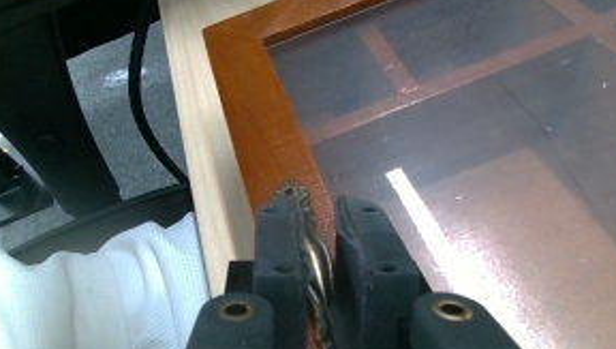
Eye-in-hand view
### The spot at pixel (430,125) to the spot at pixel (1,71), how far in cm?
31.8 centimeters.

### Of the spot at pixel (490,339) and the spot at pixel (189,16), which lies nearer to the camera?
The spot at pixel (490,339).

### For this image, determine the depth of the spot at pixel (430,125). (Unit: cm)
20.3 centimeters.

